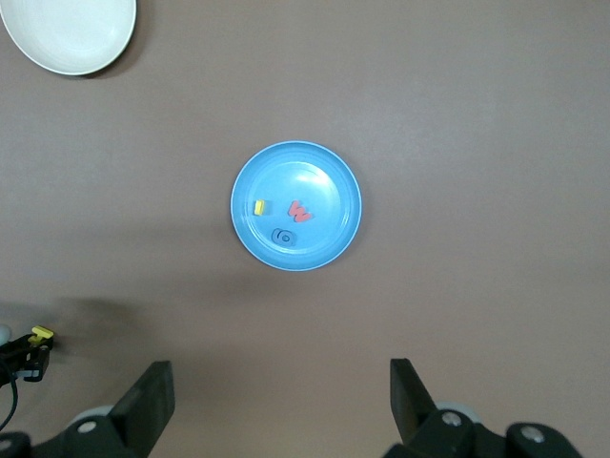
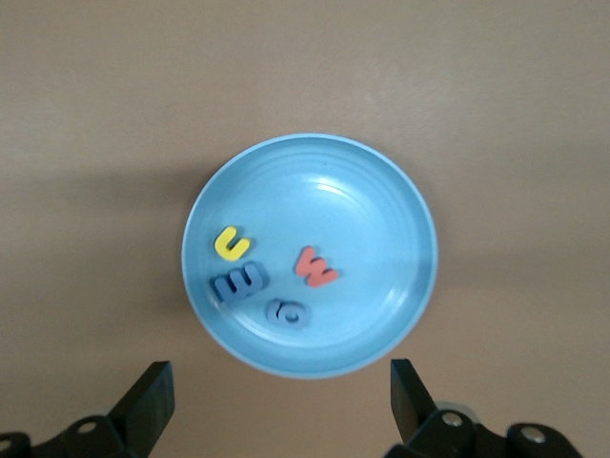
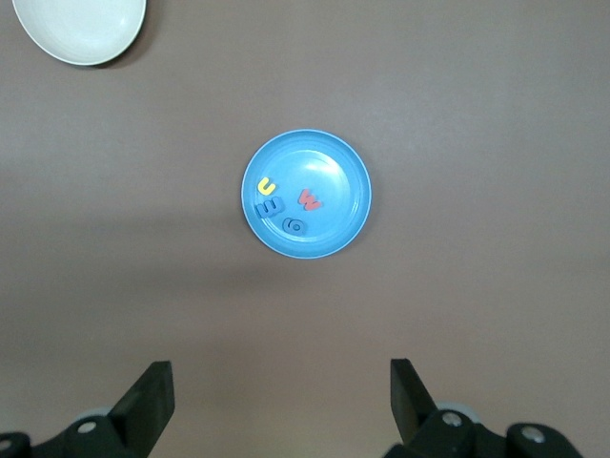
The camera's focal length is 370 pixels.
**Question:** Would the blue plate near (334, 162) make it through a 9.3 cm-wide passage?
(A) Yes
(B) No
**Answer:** B

